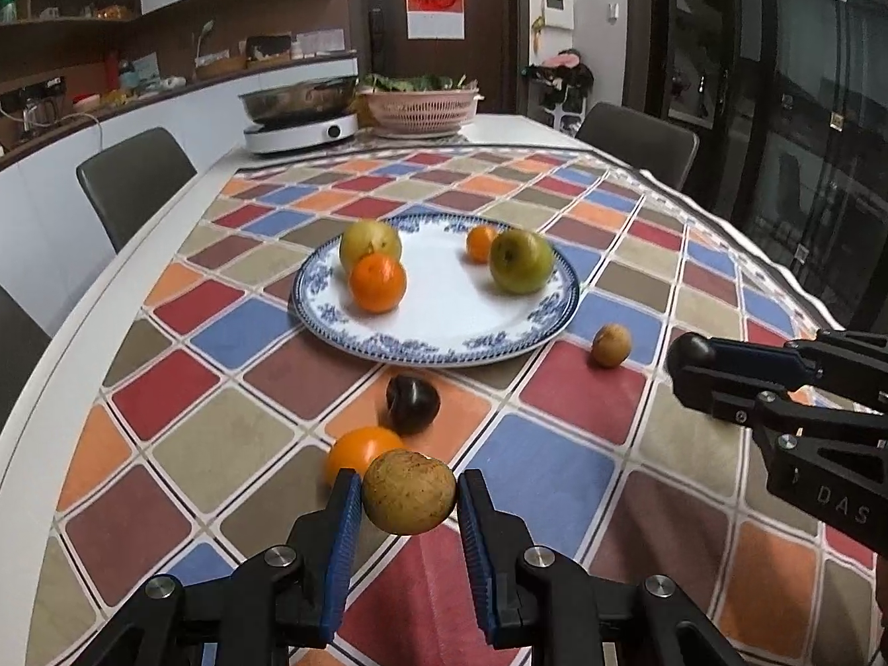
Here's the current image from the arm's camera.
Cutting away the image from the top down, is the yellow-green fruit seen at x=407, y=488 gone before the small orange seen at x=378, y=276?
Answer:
No.
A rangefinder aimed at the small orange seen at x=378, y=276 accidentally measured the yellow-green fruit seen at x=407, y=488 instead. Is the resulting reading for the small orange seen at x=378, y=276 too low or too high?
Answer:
Too low.
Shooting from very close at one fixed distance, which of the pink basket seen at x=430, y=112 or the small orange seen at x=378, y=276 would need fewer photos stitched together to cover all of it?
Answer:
The small orange.
